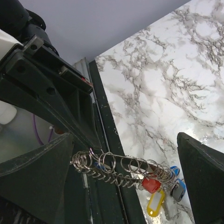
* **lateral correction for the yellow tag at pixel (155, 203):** Right
